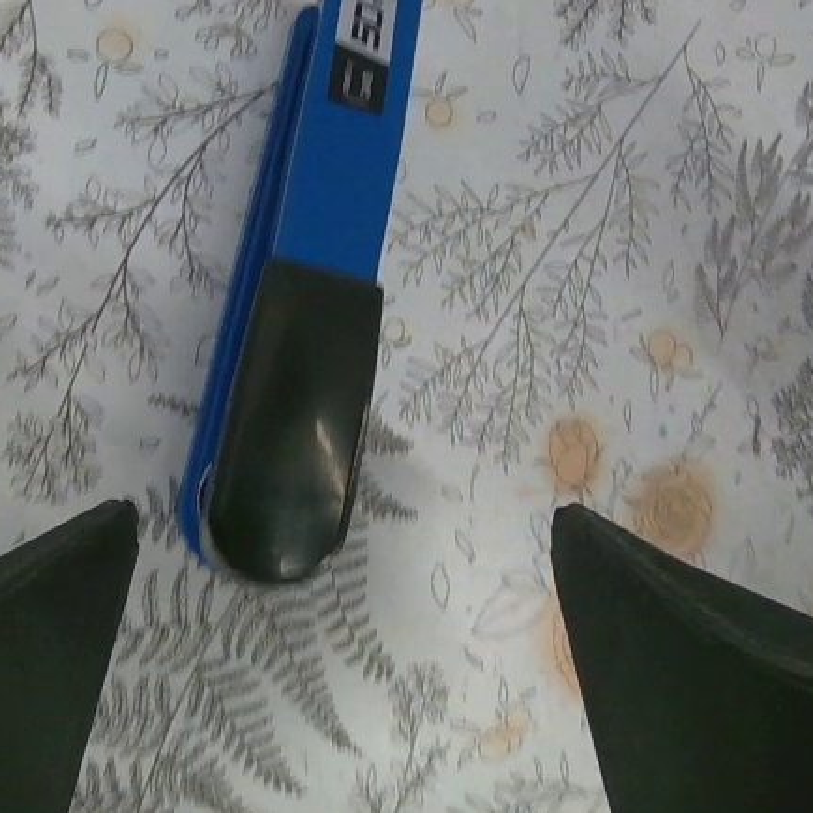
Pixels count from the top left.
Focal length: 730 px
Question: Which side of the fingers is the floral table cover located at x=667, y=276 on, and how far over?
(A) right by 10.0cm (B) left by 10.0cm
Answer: (A)

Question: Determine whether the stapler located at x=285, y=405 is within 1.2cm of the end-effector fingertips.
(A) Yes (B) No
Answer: (B)

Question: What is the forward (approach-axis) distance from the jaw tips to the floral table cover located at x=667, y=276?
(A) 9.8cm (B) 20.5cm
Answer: (A)

